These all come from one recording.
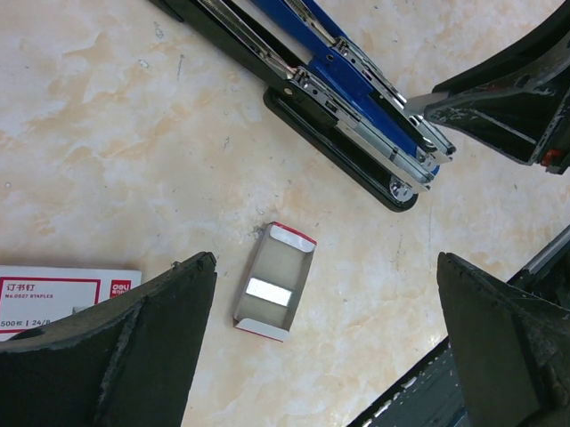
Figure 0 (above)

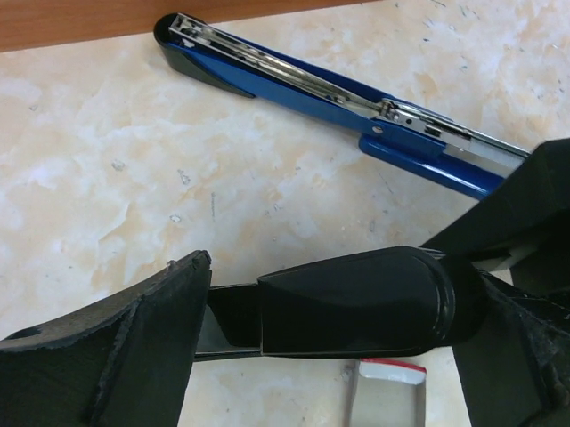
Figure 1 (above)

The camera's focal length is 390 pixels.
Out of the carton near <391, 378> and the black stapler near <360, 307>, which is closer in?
black stapler
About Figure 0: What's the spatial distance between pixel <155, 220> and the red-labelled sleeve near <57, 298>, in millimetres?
65
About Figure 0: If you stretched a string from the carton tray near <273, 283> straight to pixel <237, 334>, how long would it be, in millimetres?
40
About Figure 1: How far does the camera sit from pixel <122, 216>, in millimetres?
226
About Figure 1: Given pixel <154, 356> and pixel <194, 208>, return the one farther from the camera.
pixel <194, 208>
